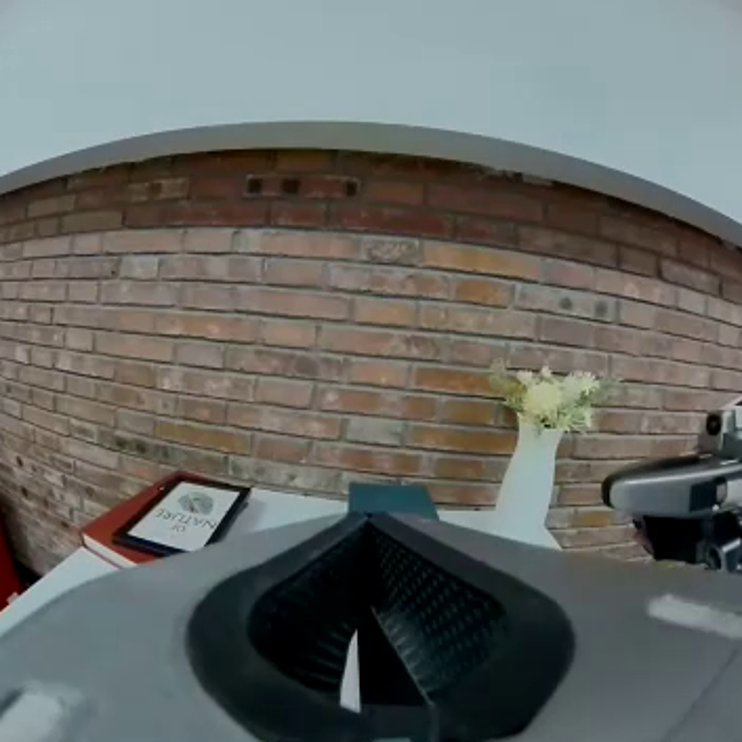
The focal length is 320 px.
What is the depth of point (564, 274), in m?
0.558
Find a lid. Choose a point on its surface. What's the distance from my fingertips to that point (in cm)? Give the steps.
Where the fingertips would meet: pixel (380, 507), depth ≈ 11.0 cm
Lid: pixel (394, 499), depth ≈ 53.3 cm
Forward = object depth - fingertip depth = 53.3 - 11.0 = 42.3 cm
Right of the fingertips ≈ 5.5 cm
Down from the fingertips ≈ 19.1 cm
Distance = √(forward² + right² + down²) = √(42.3² + 5.5² + 19.1²) = 46.7 cm
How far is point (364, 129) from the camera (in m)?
0.438
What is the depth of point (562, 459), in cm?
60.0
